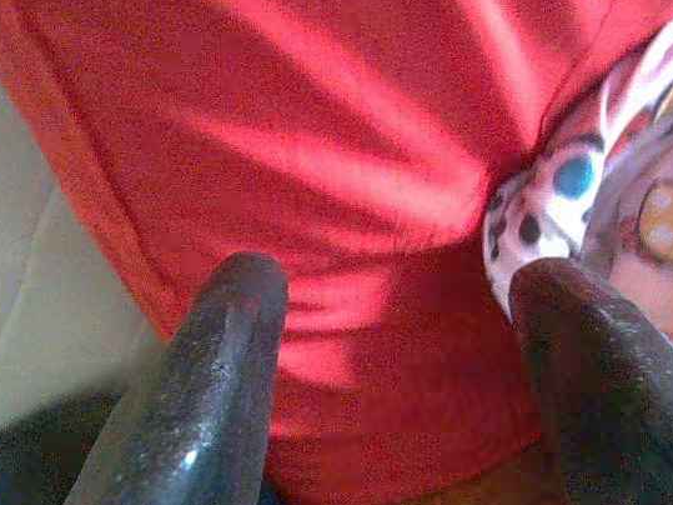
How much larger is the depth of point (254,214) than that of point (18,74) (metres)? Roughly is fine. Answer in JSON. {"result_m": 0.06}
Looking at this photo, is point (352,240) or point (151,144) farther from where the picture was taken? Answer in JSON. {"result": "point (352,240)"}
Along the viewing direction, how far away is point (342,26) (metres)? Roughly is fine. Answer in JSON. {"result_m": 0.17}
